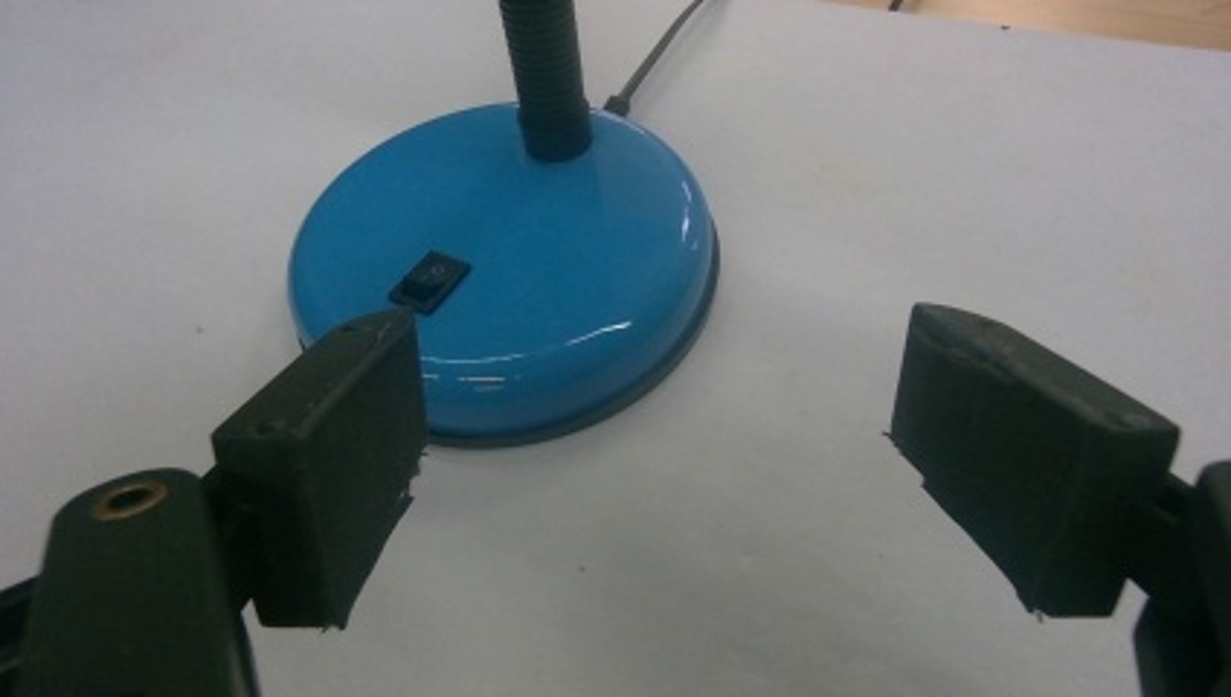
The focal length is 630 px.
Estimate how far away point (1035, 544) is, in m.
0.074
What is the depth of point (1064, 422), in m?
0.070
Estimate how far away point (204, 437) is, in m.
0.186
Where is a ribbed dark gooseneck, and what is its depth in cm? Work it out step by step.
Pixel: (553, 82)
Edges: (517, 83), (578, 74)
Apparent span = sqrt((578 - 517)**2 + (83 - 74)**2) = 62 px
True span ~ 1.9 cm
Distance from the camera = focal length * true span / apparent span = 630 * 1.9 / 62 = 19.3 cm
